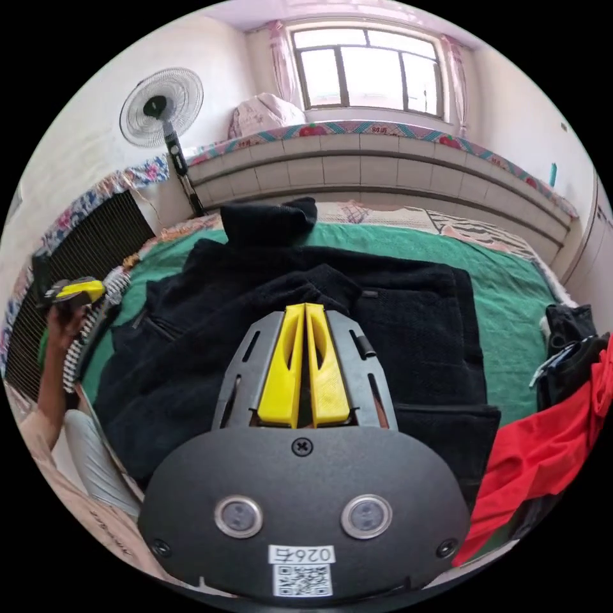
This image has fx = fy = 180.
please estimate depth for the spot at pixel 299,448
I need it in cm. ~4.7cm
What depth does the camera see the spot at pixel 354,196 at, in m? ~1.118m
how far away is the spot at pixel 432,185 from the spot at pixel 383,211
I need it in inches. ~33.1in
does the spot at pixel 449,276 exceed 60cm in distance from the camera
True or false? false
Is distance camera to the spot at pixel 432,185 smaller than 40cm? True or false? false
